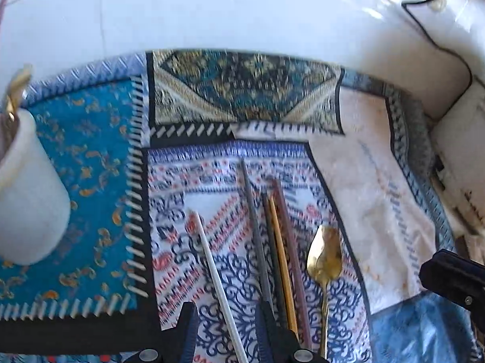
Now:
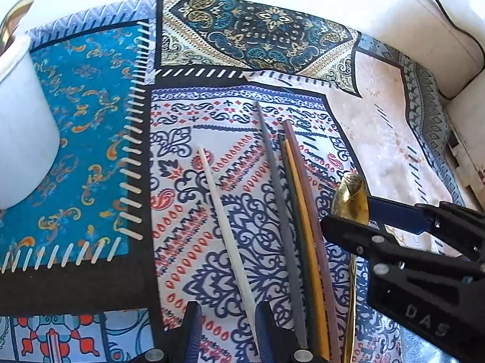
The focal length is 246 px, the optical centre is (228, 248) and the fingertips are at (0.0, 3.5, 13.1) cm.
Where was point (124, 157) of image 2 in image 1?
[128, 223]
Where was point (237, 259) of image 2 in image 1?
[224, 309]
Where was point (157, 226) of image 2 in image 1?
[159, 284]
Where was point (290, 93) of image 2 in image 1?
[273, 145]
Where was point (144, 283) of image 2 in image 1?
[151, 331]
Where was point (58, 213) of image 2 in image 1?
[76, 272]
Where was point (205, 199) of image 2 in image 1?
[197, 260]
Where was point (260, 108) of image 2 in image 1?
[245, 165]
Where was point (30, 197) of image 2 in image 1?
[50, 256]
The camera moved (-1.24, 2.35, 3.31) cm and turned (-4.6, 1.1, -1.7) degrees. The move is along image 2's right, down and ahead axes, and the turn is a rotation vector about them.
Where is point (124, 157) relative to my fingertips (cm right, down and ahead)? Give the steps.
Same point in image 1: (128, 223)
Lens distortion: too large to triangulate
Depth ≈ 14.4 cm
Right of the camera ≈ -6.9 cm
Down from the camera ≈ -6.0 cm
From the fingertips = (right, down, depth) − fingertips = (-6.9, -6.0, 14.4) − (0.0, 3.5, 13.1) = (-6.9, -9.5, 1.3) cm
If I closed now, would that point be between the fingertips? no
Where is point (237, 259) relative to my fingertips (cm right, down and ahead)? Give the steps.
Same point in image 1: (224, 309)
Lens distortion: too large to triangulate
Depth ≈ 14.0 cm
Right of the camera = (x − centre x) × depth / focal length = (237 − 228) × 14.0 / 246 = 0.5 cm
Down from the camera = (y − centre y) × depth / focal length = (259 − 248) × 14.0 / 246 = 0.6 cm
From the fingertips = (right, down, depth) − fingertips = (0.5, 0.6, 14.0) − (0.0, 3.5, 13.1) = (0.5, -2.9, 0.9) cm
If I closed now, would that point be between the fingertips? no
